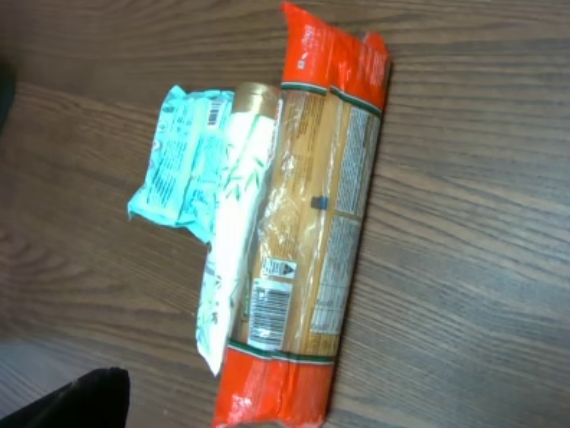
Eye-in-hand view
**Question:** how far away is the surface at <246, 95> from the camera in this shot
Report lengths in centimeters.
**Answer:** about 36.6 cm

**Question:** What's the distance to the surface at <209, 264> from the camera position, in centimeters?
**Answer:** about 35.9 cm

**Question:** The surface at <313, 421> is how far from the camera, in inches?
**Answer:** about 12.6 in

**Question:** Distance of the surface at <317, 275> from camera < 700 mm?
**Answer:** yes

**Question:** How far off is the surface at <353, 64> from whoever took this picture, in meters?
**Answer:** about 0.332 m

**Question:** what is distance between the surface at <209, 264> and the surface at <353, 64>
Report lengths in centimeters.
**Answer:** about 18.0 cm

